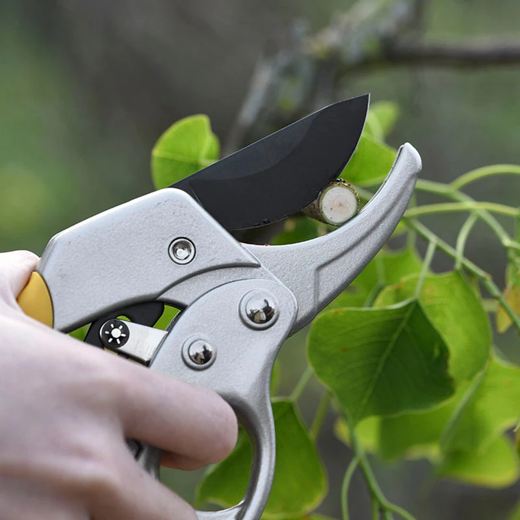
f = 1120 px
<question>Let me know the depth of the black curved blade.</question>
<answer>0.350 m</answer>
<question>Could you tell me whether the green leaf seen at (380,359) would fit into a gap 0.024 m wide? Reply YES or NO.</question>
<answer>NO</answer>
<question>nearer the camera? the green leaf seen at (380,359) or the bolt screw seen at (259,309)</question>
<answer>The bolt screw</answer>
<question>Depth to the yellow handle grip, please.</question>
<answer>0.323 m</answer>
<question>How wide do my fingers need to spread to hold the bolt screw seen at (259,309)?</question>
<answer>0.012 m</answer>
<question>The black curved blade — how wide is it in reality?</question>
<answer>0.025 m</answer>
